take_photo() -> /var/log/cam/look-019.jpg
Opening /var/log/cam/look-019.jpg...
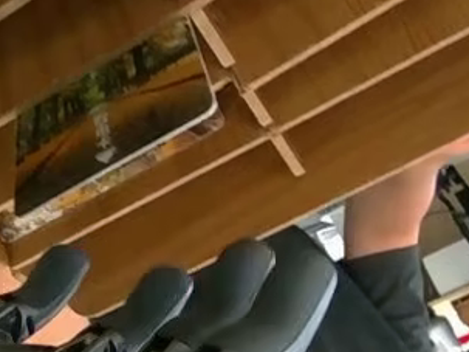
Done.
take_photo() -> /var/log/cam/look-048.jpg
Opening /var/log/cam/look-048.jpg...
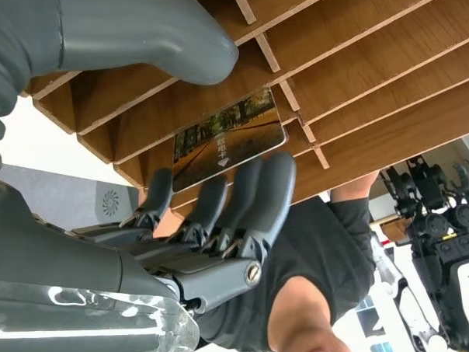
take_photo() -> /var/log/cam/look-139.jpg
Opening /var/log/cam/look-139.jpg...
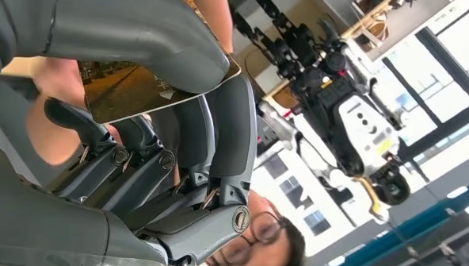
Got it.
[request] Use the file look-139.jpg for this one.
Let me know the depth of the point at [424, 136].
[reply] Depth: 3.901 m.
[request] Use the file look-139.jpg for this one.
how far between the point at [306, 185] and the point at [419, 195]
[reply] Roughly 1.224 m in a straight line.
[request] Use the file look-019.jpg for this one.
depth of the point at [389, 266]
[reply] It's roughly 0.826 m from the lens.
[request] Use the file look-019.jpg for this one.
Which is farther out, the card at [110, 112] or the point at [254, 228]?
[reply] The point at [254, 228] is further away.
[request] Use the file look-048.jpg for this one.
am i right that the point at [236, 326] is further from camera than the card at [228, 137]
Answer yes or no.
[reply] yes
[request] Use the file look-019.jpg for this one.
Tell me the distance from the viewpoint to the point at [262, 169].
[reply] Somewhere near 0.223 m.
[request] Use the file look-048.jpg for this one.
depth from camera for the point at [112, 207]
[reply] 1.135 m or so.
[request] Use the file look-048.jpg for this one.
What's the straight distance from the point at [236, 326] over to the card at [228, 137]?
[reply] Roughly 0.638 m.
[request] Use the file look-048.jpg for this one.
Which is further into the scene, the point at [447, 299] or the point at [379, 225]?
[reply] The point at [379, 225] is the farther one.
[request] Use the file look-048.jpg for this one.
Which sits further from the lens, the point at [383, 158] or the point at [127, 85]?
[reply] The more distant is the point at [383, 158].
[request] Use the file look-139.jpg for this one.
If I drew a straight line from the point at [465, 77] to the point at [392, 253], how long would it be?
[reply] Looks like 2.060 m.
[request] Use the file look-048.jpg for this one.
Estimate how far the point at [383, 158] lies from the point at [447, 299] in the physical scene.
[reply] Estimated: 1.779 m.
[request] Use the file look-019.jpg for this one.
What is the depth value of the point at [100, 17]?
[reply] I'd say 0.171 m.
